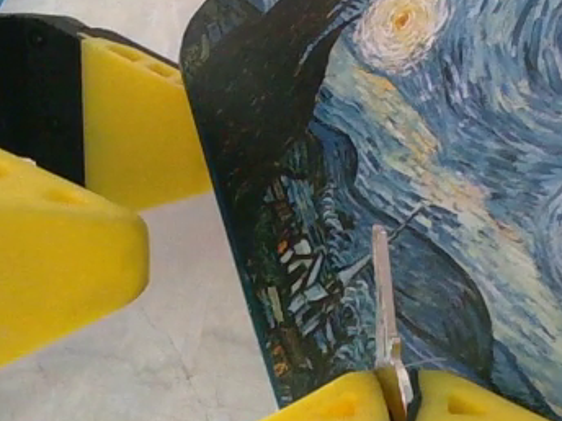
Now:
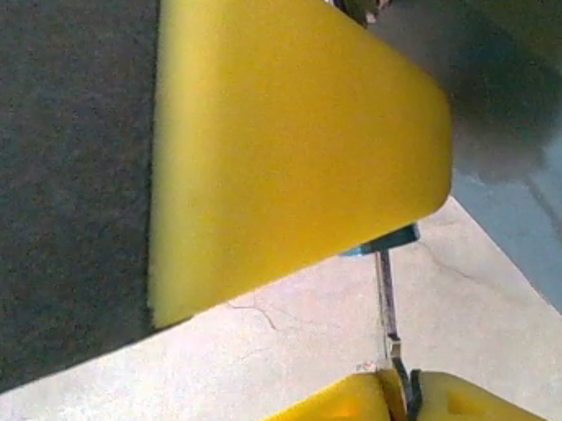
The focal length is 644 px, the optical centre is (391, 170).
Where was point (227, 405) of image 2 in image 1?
out of view
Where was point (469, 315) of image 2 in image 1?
out of view
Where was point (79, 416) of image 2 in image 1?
out of view
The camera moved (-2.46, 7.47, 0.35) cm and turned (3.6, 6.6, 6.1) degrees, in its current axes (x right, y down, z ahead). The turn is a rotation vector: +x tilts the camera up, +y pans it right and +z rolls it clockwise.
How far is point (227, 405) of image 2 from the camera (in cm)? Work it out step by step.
Match in image 1: out of view, so can't triangulate
Estimated depth: about 20.3 cm
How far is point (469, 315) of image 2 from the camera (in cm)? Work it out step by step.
Match in image 1: out of view, so can't triangulate
Estimated depth: about 16.7 cm
